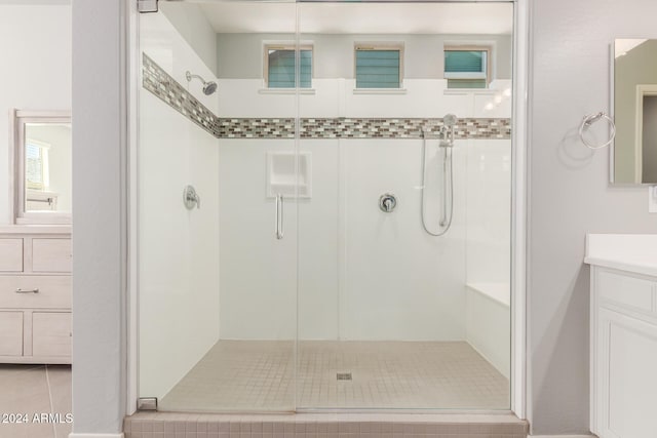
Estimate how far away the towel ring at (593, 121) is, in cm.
174.2
